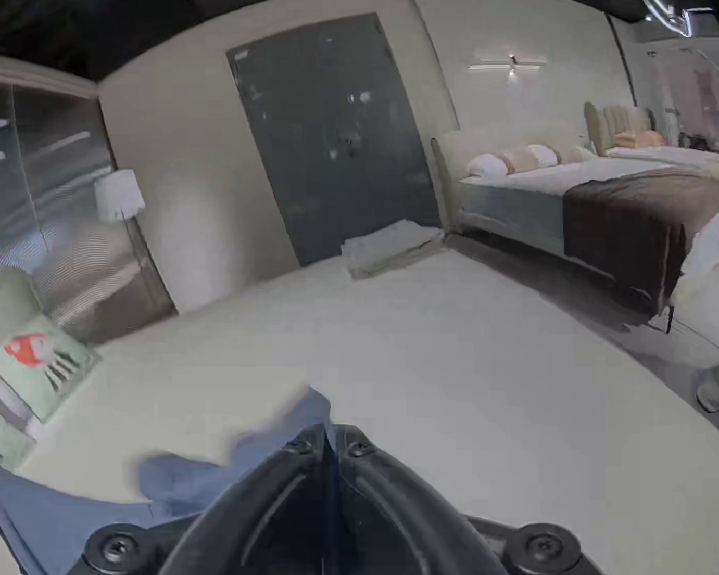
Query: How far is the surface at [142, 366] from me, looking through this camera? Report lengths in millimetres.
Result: Close to 727 millimetres.
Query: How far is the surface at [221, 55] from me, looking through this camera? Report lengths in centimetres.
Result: Depth: 197.0 centimetres.
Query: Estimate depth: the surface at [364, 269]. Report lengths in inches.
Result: It's about 33.2 inches away.
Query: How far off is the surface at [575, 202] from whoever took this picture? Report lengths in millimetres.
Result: It's about 1197 millimetres away.
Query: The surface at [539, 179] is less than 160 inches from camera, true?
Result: Yep.
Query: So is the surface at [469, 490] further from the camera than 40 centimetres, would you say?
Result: Nope.
